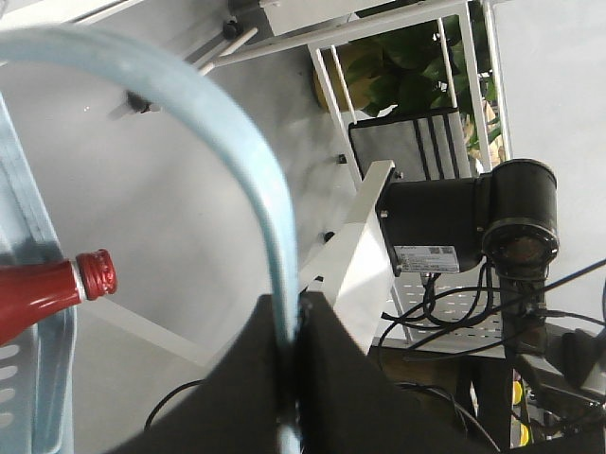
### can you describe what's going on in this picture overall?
it's a tilted view of a grey floor with white metal frames and a black robot arm or similar machine with cables on the right. a pale blue curved band crosses the front of the view, and a red bottle lies in a light blue basket on the left. some green produce or plants show on a rack near the top right.

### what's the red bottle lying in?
it's in the light blue plastic basket.

### Who is nearer to the camera, the point located at (57,294) or pixel (296,116)? Use a full sentence.
The nearer to the camera, of the point located at (57,294) and pixel (296,116), is the point located at (57,294).

